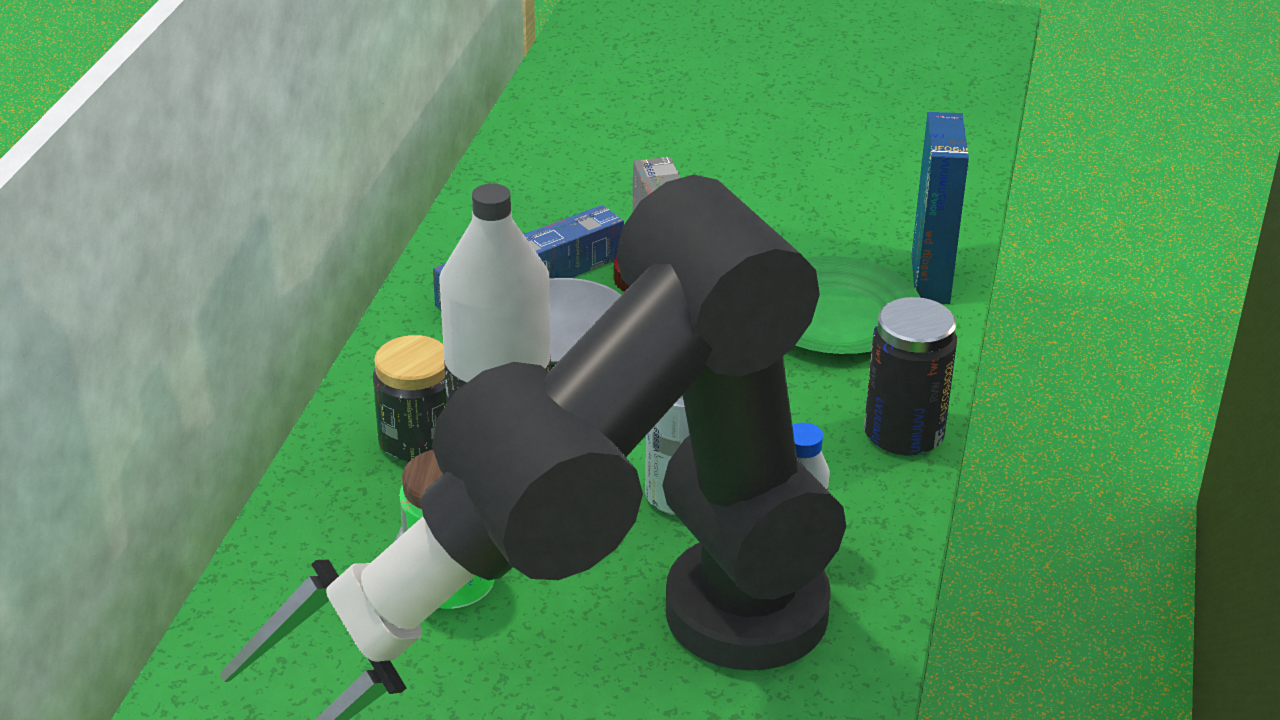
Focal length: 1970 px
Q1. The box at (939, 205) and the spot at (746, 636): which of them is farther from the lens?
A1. The box at (939, 205).

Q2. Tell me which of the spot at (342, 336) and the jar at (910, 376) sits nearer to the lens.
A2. The jar at (910, 376).

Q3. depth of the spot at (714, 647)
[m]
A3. 1.54 metres.

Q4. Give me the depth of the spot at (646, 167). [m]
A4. 1.84 metres.

